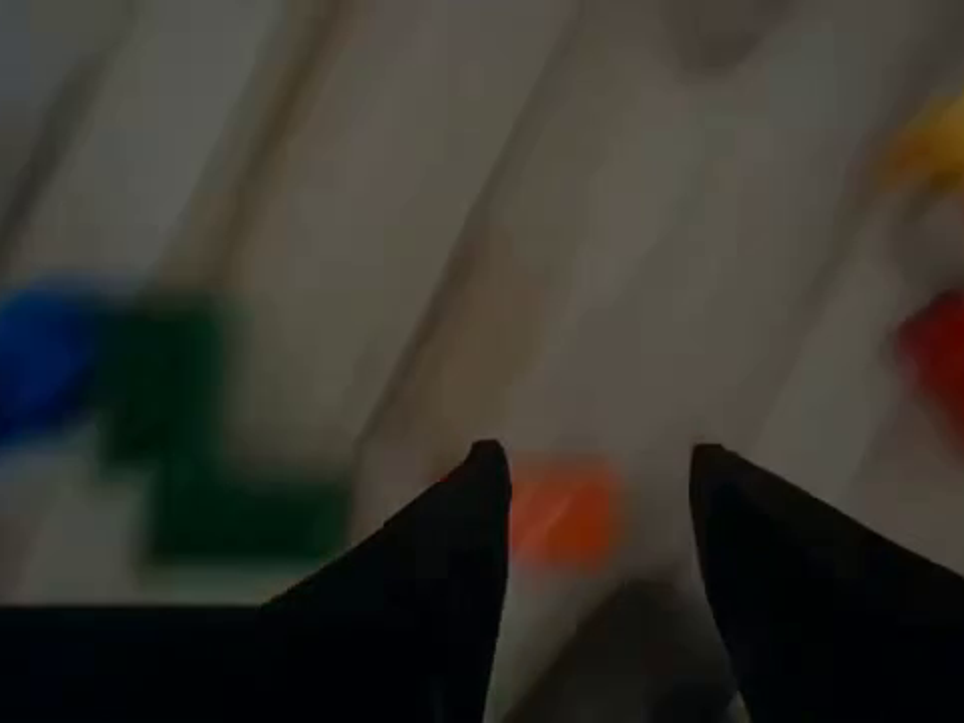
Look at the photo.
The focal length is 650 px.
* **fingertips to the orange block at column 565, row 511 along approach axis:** 4.2 in
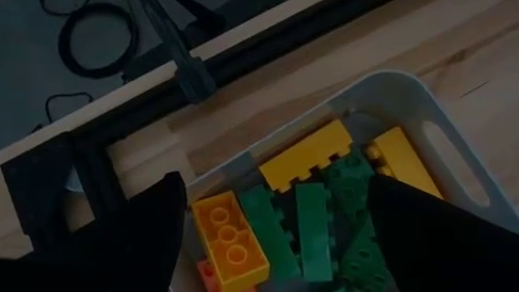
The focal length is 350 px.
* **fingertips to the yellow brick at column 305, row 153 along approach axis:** 4.6 in
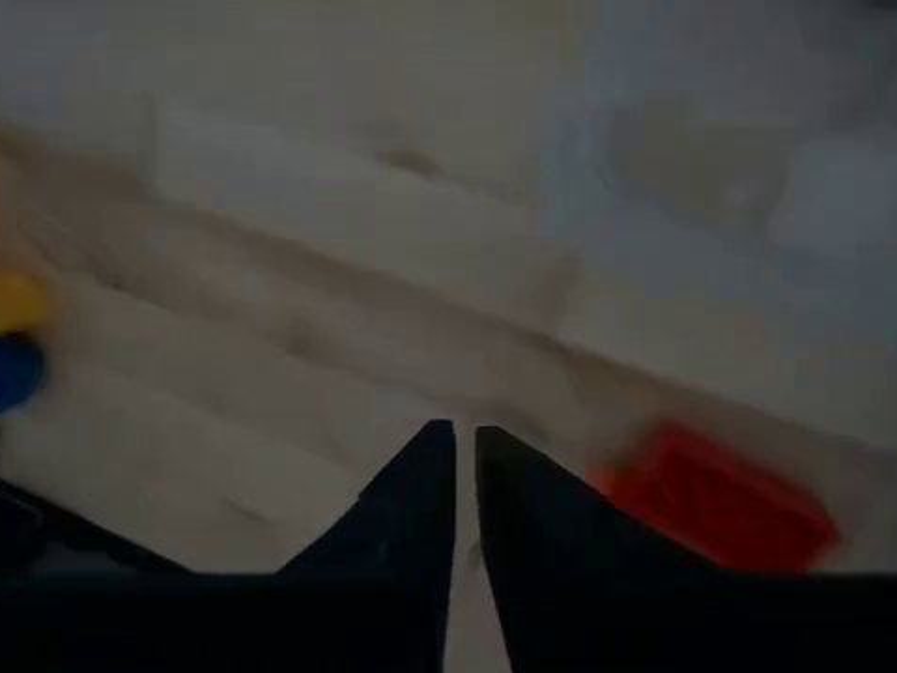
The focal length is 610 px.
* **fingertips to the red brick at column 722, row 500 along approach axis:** 3.4 in
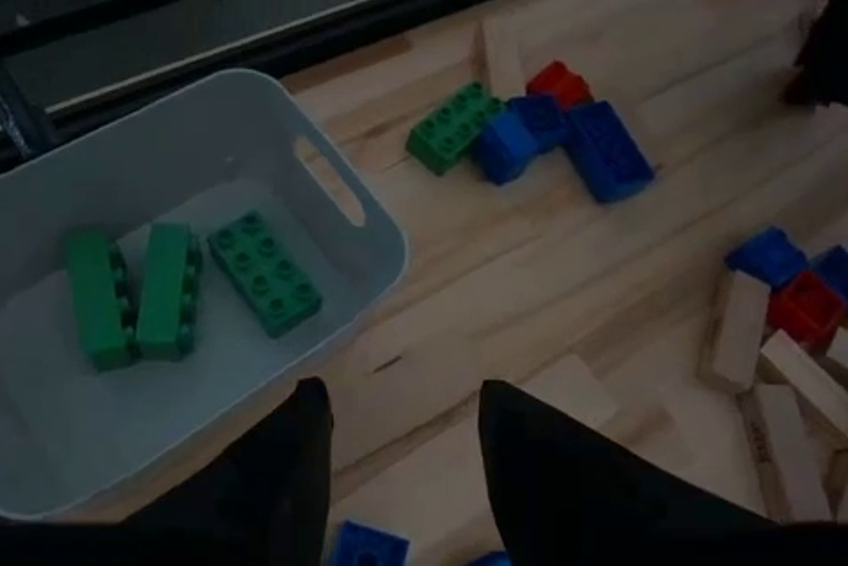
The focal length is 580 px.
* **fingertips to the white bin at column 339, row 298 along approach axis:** 8.4 in
